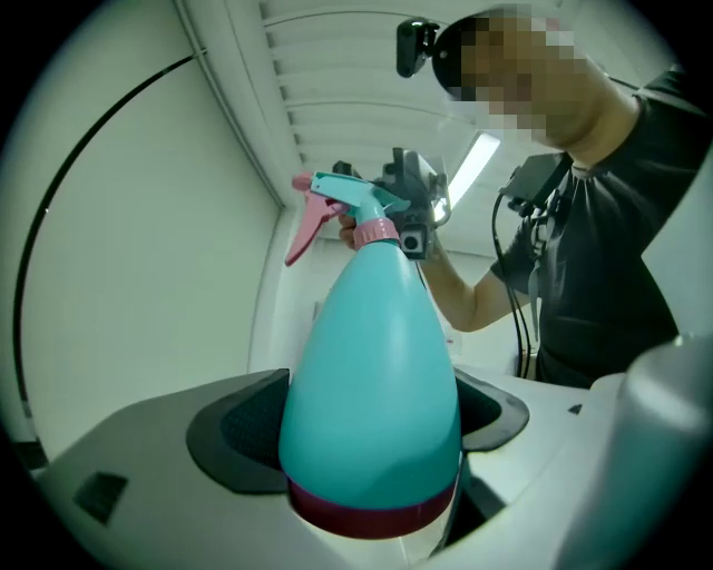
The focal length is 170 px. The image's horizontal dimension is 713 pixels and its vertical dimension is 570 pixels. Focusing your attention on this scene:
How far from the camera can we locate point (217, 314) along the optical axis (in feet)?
3.447

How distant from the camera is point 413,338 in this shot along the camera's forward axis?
7.9 cm

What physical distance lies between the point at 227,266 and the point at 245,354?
0.865 m

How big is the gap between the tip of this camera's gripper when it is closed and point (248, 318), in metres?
1.767

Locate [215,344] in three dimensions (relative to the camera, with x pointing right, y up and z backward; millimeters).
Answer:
(-1120, -455, -1011)

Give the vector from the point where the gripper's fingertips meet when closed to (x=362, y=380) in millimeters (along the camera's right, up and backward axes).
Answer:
(-8, 13, 43)

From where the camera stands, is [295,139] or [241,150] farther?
[295,139]

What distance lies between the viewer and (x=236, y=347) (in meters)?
1.257

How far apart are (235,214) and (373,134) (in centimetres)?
141.0

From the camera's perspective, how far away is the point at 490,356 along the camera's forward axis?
7.215 ft

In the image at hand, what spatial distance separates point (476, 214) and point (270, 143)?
2.494 metres

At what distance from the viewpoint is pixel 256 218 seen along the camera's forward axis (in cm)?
142.5

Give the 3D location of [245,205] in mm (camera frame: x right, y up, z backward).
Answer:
(-1025, 702, -1230)

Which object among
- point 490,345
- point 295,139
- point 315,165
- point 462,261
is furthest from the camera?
point 462,261

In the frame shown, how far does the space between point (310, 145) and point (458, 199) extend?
63.24 inches

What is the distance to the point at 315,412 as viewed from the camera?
0.210 ft

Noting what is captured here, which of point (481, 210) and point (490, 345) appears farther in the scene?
point (490, 345)

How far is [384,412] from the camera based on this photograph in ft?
0.195

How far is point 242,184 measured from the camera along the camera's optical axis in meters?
1.123

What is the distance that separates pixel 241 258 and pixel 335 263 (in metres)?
1.606

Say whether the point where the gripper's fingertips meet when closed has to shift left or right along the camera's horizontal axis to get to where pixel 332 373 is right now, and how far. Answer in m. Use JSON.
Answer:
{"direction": "left", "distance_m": 0.022}

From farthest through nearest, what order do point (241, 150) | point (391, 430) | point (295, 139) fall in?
point (295, 139)
point (241, 150)
point (391, 430)

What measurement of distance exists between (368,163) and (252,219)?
1.320 metres

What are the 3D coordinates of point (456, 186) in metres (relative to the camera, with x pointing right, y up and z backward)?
(0.870, 0.920, -1.322)

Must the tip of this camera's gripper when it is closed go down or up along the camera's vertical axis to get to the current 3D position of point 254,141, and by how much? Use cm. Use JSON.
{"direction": "up", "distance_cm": 125.0}

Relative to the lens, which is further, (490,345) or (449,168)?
(490,345)

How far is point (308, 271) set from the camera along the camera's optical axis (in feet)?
8.443
